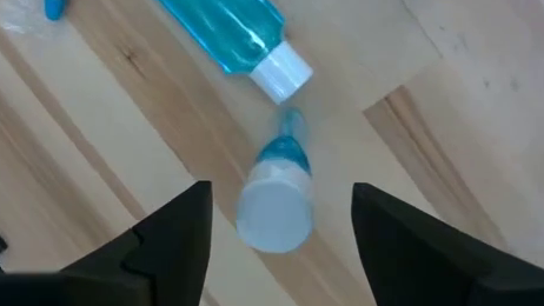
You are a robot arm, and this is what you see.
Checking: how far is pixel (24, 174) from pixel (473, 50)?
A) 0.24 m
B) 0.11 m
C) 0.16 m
A) 0.24 m
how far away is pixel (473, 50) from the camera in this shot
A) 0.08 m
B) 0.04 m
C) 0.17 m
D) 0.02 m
C) 0.17 m
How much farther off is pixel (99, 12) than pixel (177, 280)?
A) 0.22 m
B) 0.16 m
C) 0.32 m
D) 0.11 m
D) 0.11 m
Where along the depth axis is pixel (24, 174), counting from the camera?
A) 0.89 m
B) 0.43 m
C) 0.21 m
C) 0.21 m
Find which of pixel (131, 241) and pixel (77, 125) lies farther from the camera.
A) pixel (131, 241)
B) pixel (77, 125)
B) pixel (77, 125)
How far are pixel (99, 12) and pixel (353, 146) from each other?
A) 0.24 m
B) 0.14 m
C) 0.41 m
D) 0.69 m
B) 0.14 m
